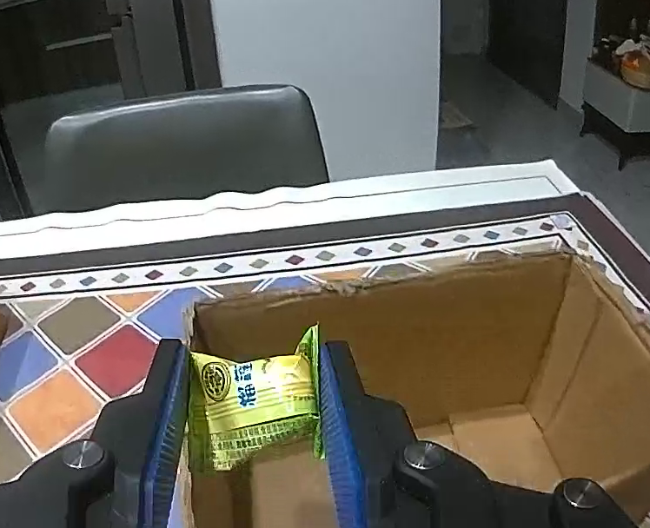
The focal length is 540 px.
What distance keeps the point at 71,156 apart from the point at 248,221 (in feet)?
0.85

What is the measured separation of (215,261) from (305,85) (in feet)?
3.03

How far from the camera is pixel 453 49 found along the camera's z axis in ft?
10.86

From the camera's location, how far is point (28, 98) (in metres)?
2.98

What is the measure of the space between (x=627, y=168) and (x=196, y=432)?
98.30 inches

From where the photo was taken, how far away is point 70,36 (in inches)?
110.80

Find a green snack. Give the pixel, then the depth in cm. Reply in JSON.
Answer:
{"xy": [255, 395], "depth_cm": 11.4}

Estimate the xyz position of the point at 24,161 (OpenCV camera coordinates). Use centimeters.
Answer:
(-146.9, -49.4, 230.0)

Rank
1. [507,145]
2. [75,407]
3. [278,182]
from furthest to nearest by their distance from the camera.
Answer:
[507,145]
[278,182]
[75,407]

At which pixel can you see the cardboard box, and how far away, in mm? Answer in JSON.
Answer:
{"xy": [441, 404], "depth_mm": 358}

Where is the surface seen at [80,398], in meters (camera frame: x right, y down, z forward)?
(-0.199, 0.115, 0.401)

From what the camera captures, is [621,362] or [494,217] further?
[494,217]

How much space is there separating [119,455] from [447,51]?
3.65 metres

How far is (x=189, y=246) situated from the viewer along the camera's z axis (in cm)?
56.9

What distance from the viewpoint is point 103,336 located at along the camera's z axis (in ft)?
1.51

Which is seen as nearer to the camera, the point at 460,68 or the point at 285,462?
the point at 285,462

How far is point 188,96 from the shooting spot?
0.66m

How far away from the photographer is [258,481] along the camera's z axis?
0.33 metres

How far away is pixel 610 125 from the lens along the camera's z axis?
220.9 cm
